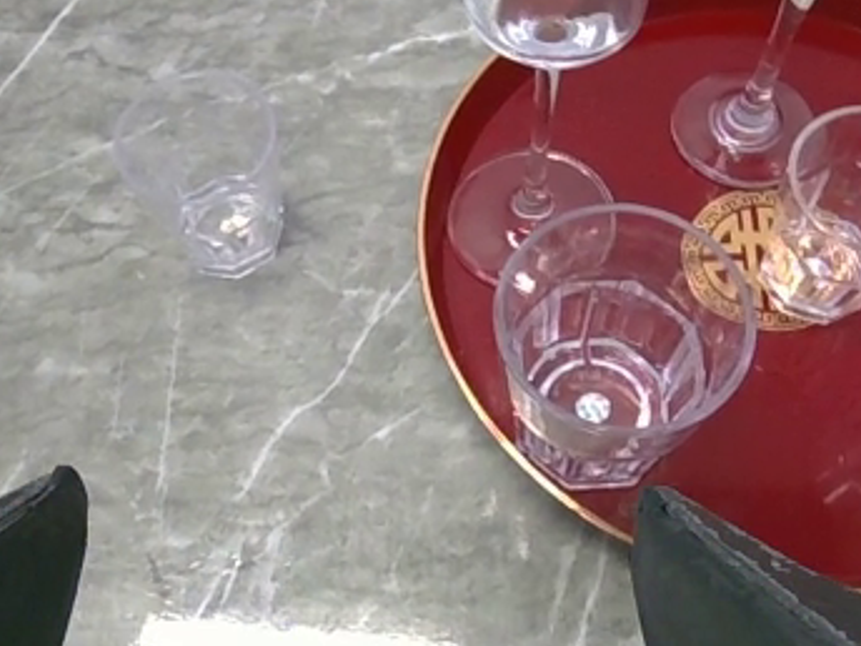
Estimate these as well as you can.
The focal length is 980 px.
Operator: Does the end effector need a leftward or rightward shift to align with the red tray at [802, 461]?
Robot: right
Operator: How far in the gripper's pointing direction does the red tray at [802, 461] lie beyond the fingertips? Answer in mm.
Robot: 144 mm
